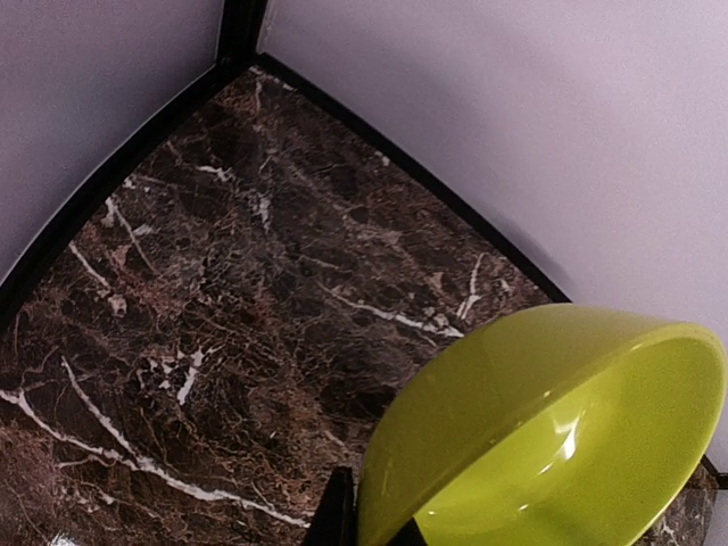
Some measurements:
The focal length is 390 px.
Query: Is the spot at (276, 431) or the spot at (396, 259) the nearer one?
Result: The spot at (276, 431) is closer.
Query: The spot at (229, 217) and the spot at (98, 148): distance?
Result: I'd say 5 inches.
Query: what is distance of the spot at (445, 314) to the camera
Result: Approximately 13 inches.
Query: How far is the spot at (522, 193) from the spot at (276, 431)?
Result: It comes to 12 inches.
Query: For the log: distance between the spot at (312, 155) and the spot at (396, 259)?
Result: About 4 inches apart.
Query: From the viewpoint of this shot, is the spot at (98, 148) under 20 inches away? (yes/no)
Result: yes
